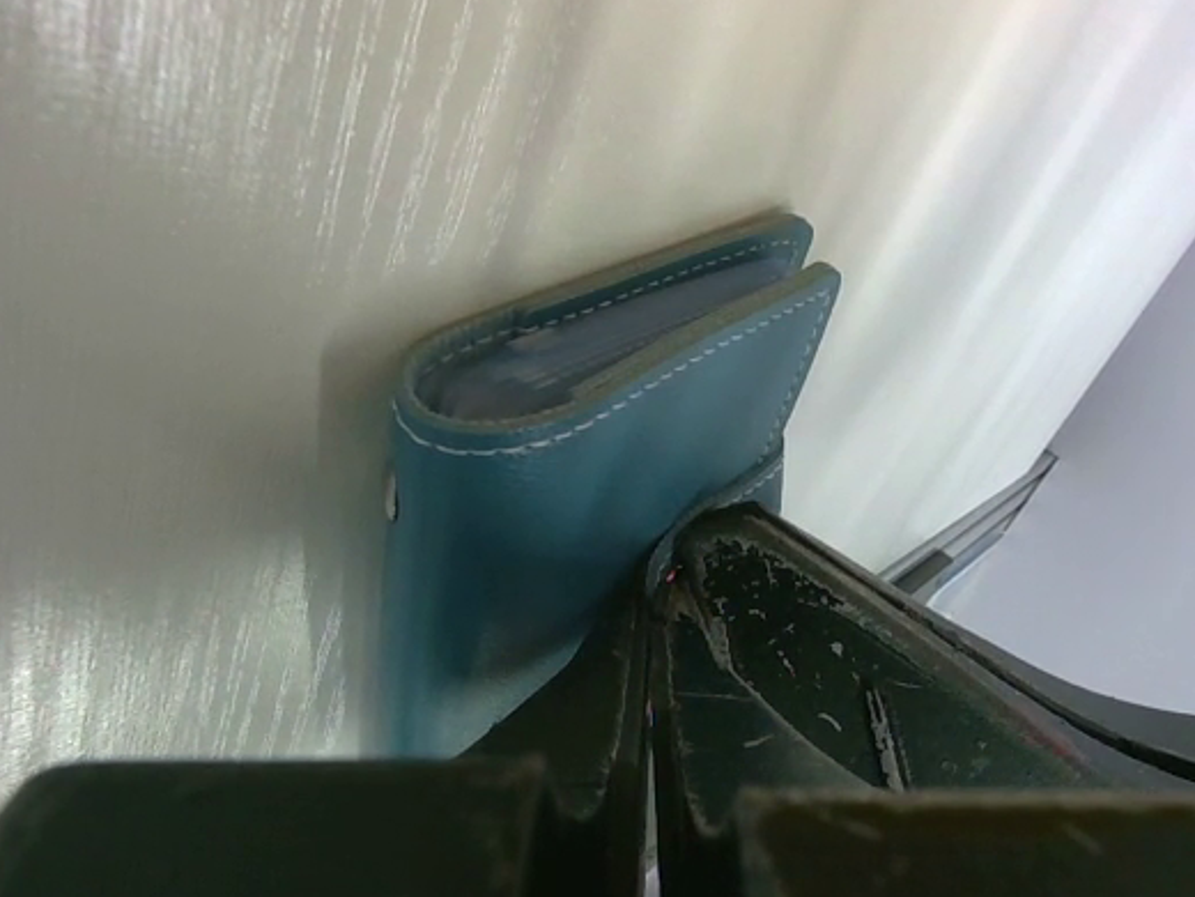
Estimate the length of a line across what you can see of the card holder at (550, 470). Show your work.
Actual size ≈ 7.0 cm
Opposite edges: (381, 590), (800, 267)
Size in the image = √((800 - 381)² + (590 - 267)²) = 529 px
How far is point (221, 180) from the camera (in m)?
0.06
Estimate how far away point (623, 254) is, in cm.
10.4
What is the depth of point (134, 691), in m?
0.09
